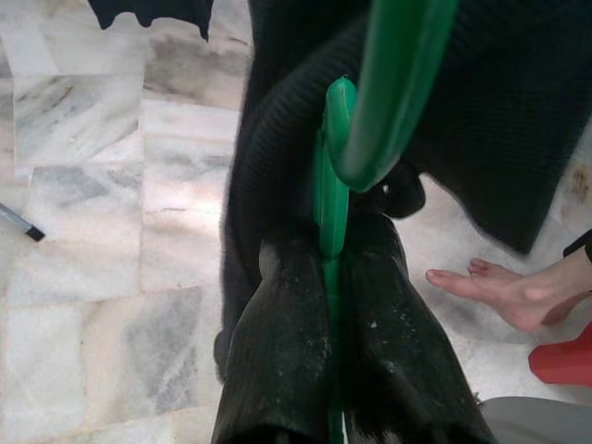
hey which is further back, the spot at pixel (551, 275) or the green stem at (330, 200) The spot at pixel (551, 275)
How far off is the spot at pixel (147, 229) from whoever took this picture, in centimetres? 86.1 centimetres
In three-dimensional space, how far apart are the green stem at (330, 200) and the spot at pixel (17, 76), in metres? 1.282 metres
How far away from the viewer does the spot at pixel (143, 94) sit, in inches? 40.5 inches
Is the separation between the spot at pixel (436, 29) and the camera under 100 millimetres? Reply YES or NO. YES
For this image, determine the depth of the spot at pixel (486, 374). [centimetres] 82.0 centimetres
